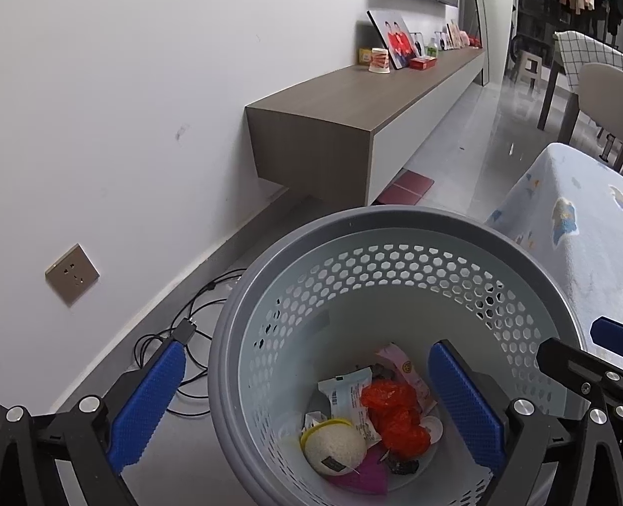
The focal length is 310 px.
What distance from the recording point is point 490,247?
232 millimetres

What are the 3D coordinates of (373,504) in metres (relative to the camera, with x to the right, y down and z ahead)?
(0.070, 0.278, 0.248)

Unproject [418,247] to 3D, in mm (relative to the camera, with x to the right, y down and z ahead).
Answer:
(99, -6, 270)

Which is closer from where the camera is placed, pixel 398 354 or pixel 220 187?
pixel 398 354

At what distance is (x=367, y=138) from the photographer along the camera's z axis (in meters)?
0.539

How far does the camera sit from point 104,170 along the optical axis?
431 millimetres

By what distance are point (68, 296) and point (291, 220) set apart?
2.205 ft

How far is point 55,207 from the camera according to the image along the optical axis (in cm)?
37.0

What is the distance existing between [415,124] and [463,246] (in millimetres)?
632

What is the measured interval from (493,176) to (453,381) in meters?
1.347

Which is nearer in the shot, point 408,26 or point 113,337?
point 113,337

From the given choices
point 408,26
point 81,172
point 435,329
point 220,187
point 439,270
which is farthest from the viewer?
point 408,26

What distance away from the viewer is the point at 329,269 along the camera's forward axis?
0.892ft

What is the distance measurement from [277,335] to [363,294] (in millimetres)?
104

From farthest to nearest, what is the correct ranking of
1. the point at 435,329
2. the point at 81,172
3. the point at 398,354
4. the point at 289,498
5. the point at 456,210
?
the point at 456,210 → the point at 81,172 → the point at 398,354 → the point at 435,329 → the point at 289,498

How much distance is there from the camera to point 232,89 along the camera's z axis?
0.593 m

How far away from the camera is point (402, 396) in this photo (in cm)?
31.9

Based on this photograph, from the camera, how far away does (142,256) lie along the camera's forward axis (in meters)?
0.574

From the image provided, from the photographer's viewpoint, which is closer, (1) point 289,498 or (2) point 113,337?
(1) point 289,498

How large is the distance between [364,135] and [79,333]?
0.693 meters

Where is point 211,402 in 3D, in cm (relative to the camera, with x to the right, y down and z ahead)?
(-5.5, 8.3, 14.8)

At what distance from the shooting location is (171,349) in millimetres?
97

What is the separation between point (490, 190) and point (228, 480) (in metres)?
1.270
